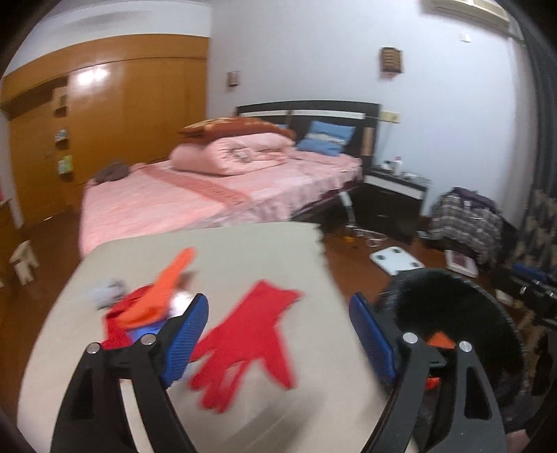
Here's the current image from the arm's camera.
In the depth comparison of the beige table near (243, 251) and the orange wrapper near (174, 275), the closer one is the orange wrapper.
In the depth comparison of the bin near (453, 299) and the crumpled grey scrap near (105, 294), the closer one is the crumpled grey scrap.
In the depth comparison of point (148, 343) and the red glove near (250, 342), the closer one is point (148, 343).
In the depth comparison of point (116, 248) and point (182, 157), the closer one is point (116, 248).
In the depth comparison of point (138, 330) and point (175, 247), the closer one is point (138, 330).
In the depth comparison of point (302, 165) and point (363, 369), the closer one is point (363, 369).
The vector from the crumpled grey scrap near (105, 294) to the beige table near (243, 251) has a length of 28 centimeters.
